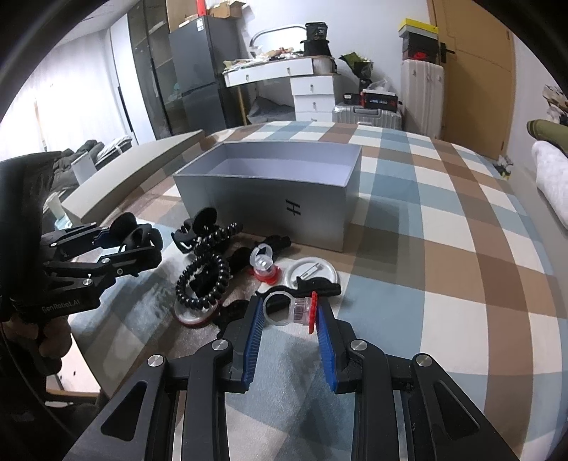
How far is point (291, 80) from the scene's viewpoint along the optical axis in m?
1.345

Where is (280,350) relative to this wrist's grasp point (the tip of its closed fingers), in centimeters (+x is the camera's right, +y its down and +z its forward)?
(-0.8, 3.2, 0.3)

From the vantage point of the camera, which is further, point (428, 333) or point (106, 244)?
point (106, 244)

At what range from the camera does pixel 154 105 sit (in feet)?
6.153

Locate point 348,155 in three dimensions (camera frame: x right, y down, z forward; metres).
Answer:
(0.063, -0.098, 0.216)

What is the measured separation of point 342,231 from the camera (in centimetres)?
17.3

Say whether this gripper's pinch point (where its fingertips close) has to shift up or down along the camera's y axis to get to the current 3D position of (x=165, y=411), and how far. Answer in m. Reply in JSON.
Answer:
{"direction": "down", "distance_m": 0.016}

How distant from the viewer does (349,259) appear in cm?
18.3

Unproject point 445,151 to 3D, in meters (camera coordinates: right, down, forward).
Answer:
(0.345, -0.211, 0.361)

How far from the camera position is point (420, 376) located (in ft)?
0.177

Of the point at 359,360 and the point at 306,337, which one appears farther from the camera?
the point at 306,337

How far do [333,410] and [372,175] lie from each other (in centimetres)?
28.7

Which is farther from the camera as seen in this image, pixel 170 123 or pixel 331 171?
pixel 170 123

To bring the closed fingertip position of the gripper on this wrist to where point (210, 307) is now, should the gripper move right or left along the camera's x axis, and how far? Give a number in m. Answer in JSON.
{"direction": "left", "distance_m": 0.062}

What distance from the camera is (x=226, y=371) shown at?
6.6 cm

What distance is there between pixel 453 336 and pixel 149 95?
3.128 m

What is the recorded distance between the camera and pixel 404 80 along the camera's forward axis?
1.103 meters

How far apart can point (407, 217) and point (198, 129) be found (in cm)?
234.1

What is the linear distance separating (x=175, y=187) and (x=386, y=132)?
1.590ft

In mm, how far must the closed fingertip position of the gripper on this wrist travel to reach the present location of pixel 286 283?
40

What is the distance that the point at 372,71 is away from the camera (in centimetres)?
134.5

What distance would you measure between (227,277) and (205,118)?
7.343ft

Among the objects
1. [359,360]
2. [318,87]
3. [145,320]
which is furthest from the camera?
[318,87]

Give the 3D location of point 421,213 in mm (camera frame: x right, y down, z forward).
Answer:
(150, -37, 216)

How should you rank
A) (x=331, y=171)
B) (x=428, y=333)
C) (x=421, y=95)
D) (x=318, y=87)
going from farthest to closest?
(x=318, y=87), (x=421, y=95), (x=331, y=171), (x=428, y=333)

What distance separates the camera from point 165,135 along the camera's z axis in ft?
7.244

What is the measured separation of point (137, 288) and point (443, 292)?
0.927 ft
